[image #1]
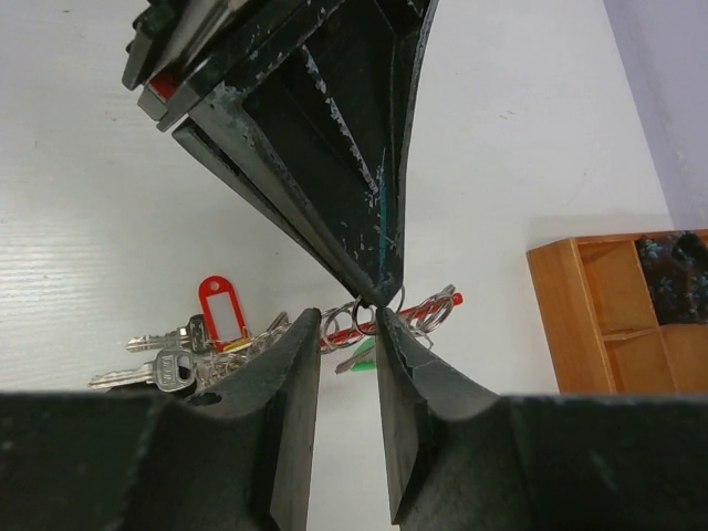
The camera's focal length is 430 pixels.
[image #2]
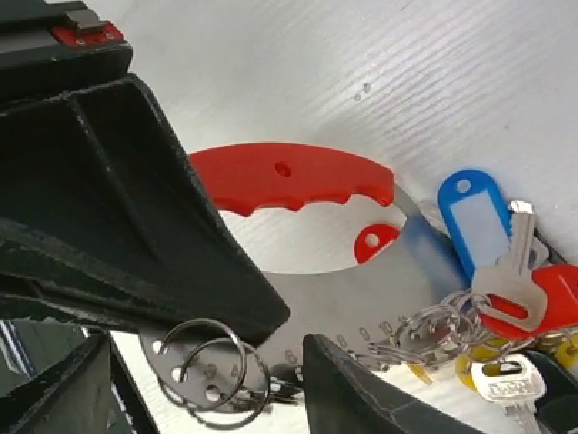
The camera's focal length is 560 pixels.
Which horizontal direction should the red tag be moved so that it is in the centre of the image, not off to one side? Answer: left
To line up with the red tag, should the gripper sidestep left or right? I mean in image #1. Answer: left
